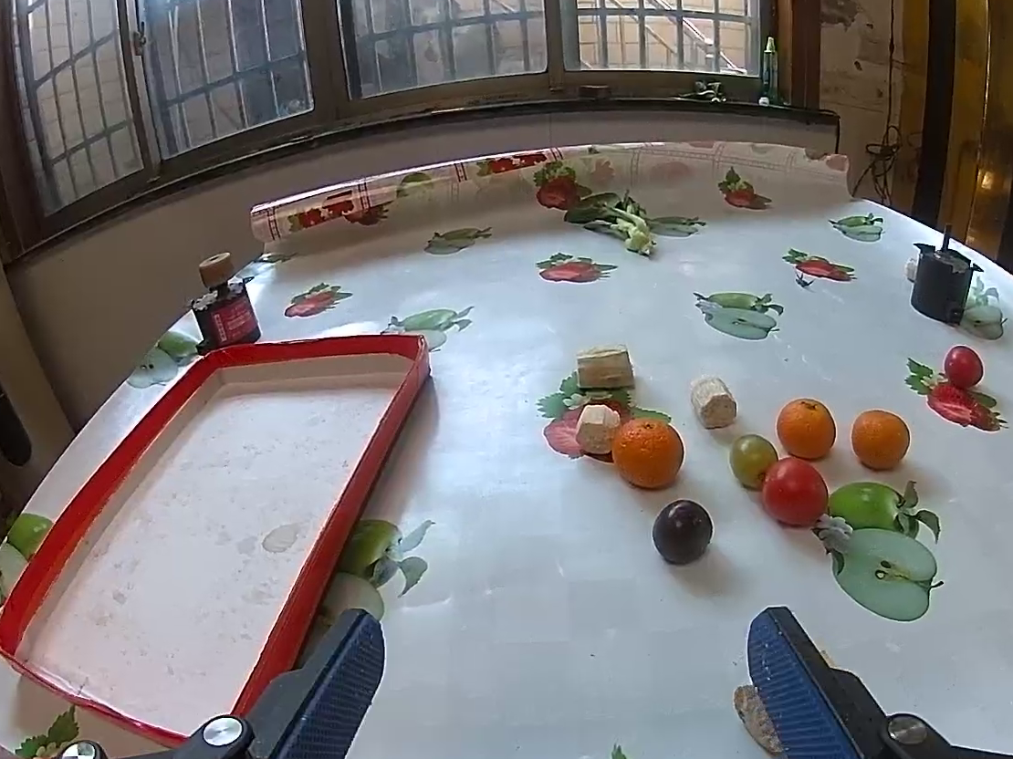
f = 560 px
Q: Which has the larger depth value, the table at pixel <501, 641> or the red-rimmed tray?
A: the red-rimmed tray
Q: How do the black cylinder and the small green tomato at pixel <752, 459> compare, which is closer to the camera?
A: the small green tomato
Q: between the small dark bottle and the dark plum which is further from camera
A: the small dark bottle
